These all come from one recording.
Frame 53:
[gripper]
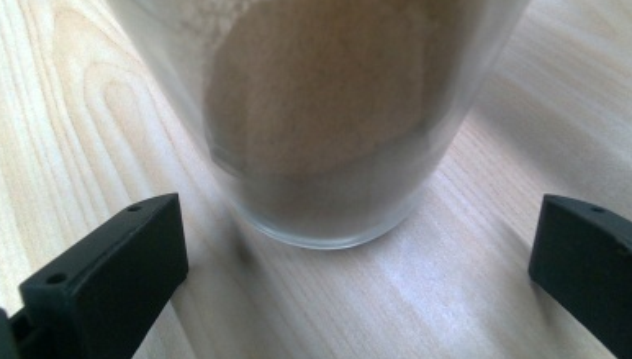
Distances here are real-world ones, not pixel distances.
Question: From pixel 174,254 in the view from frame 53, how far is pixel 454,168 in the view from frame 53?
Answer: It comes to 107 mm.

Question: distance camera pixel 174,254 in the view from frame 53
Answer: Roughly 90 mm from the viewpoint.

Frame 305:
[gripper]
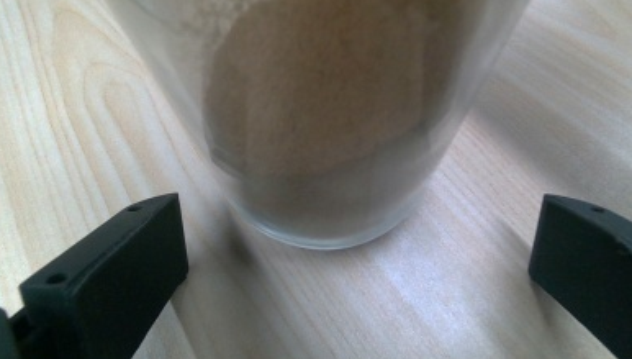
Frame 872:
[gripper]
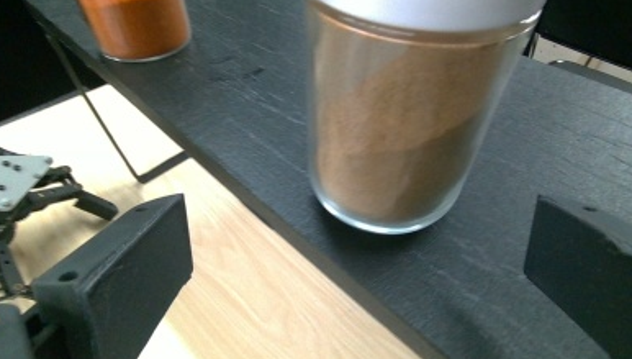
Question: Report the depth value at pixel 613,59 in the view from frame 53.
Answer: It's roughly 165 mm from the lens.

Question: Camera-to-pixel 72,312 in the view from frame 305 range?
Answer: Pixel 72,312 in the view from frame 305 sits about 58 mm away.

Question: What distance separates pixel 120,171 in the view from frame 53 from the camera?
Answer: Depth: 148 mm.

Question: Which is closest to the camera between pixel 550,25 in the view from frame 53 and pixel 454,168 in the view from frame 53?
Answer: Pixel 454,168 in the view from frame 53 is closer to the camera.

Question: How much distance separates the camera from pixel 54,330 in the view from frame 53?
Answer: Around 58 mm.

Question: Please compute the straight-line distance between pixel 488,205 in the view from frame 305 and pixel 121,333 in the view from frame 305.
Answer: ~122 mm

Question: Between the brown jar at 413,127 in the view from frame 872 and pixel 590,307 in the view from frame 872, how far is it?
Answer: Around 57 mm, point to point.

